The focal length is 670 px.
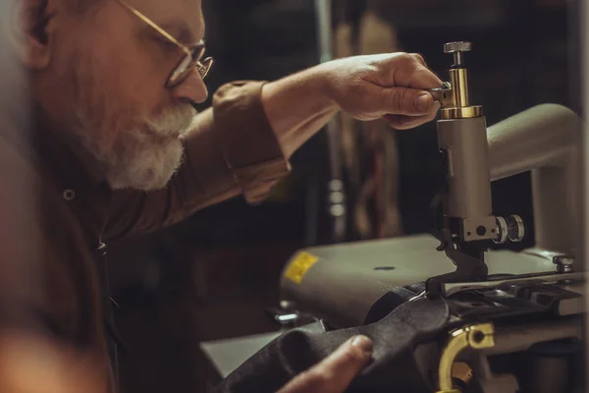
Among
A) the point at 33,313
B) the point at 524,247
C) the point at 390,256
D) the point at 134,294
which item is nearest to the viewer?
the point at 33,313

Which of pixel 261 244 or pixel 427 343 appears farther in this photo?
pixel 261 244

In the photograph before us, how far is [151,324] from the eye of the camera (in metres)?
1.24

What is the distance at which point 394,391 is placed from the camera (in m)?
0.68

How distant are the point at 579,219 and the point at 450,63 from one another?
0.22 metres

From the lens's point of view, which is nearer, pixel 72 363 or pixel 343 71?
pixel 72 363

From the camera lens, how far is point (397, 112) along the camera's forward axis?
815 millimetres

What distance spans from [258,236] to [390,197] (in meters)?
0.29

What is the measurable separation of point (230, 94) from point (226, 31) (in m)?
0.20

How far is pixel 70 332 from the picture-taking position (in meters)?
0.60

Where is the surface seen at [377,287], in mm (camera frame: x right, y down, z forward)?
(101, 111, 819)

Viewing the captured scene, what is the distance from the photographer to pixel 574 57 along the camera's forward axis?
623mm

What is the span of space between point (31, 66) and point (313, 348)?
15.4 inches

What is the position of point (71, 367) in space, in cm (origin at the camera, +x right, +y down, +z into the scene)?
(-20, 15, 60)

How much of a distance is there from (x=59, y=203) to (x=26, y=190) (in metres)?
0.04

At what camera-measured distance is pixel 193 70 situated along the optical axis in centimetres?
75

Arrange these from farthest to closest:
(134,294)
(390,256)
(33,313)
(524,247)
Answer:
(134,294), (390,256), (524,247), (33,313)

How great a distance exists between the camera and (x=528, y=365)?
657 mm

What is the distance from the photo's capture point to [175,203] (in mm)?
1019

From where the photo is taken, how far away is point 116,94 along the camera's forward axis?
0.71 m

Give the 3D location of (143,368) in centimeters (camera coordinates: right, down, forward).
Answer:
(-24, 28, 108)

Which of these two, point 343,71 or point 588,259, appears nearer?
point 588,259

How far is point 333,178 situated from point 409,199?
0.80ft
